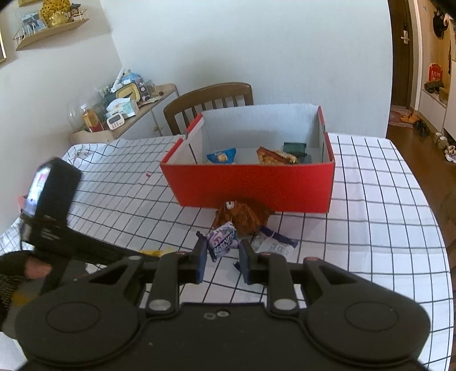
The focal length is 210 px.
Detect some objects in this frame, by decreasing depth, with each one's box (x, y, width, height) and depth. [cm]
1. brown wooden chair: [164, 82, 90, 53], 98.2 cm
2. white digital timer: [107, 113, 18, 17], 85.7 cm
3. blue snack packet: [207, 148, 30, 16], 46.4 cm
4. brown snack bag: [256, 147, 42, 18], 36.0 cm
5. red cardboard box: [160, 104, 175, 109], 35.5 cm
6. brown snack bag: [212, 199, 62, 38], 31.4 cm
7. white blue snack packet: [233, 226, 65, 46], 30.3 cm

